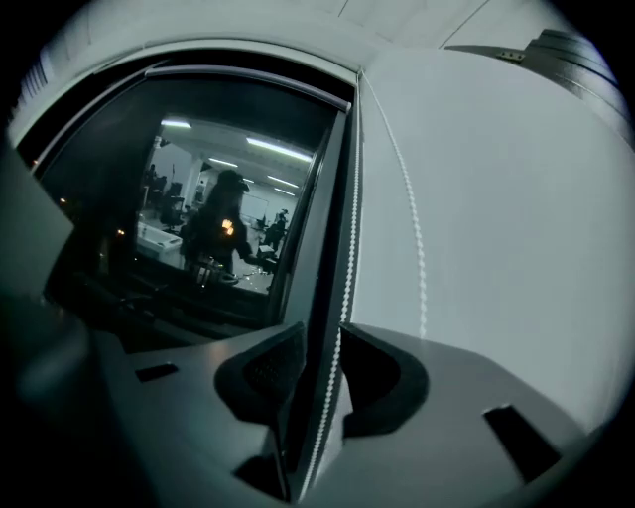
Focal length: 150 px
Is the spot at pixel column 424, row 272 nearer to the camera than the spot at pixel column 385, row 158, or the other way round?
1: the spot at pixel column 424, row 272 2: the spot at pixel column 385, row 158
1
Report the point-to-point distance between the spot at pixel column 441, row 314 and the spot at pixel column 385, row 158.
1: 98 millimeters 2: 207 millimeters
2
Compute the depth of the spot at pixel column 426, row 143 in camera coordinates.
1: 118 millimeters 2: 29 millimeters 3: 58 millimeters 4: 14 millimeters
1
